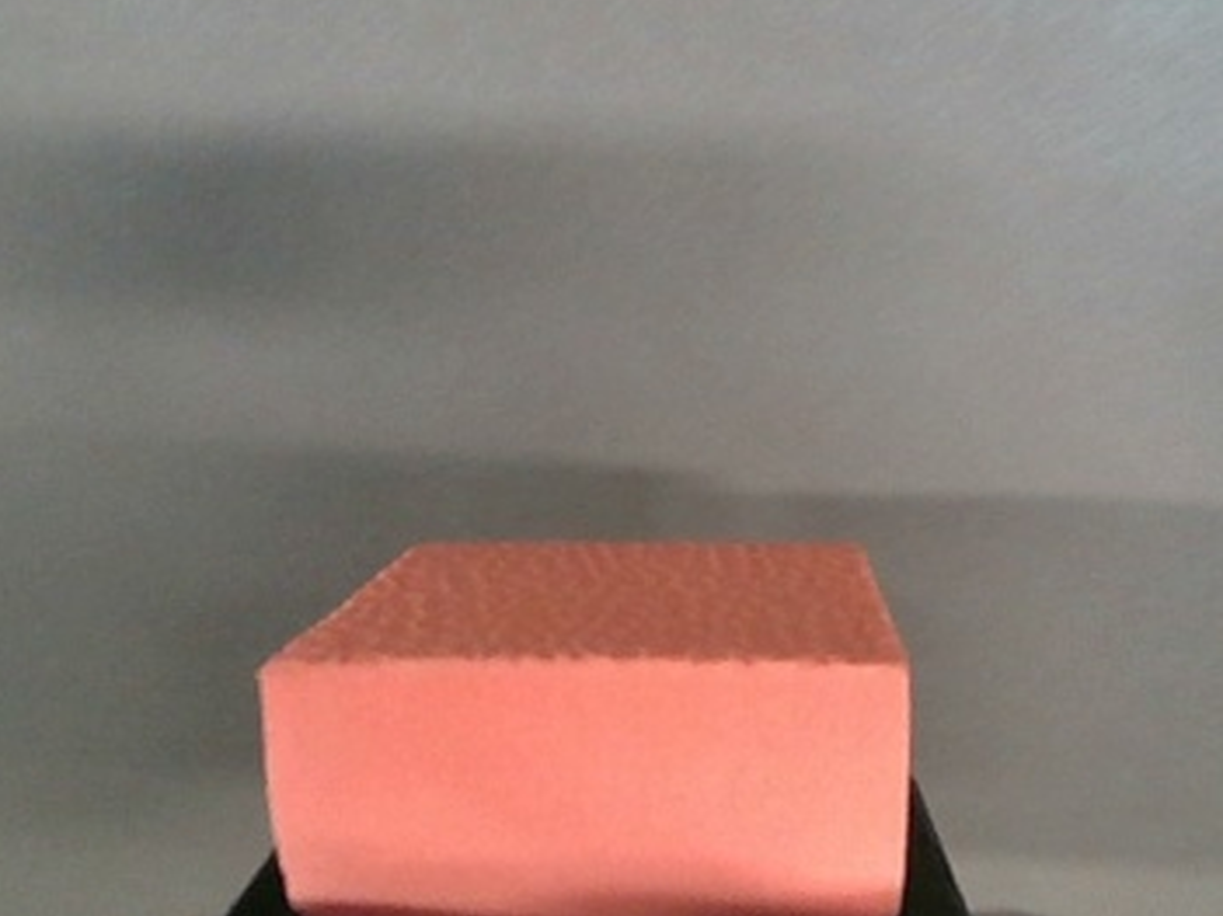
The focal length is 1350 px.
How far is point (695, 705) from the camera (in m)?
0.119
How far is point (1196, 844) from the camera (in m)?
0.234
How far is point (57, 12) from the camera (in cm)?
23.3
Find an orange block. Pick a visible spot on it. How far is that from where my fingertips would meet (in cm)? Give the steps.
Where the fingertips would meet: at (619, 830), depth: about 16.4 cm
Orange block: at (587, 785), depth: about 11.9 cm
Forward = object depth - fingertip depth = 11.9 - 16.4 = -4.5 cm
Right of the fingertips: about 0.0 cm
Down from the fingertips: about -2.0 cm
Total distance = sqrt(forward^2 + right^2 + down^2) = sqrt((-4.5)^2 + 0.0^2 + (-2.0)^2) = 4.9 cm
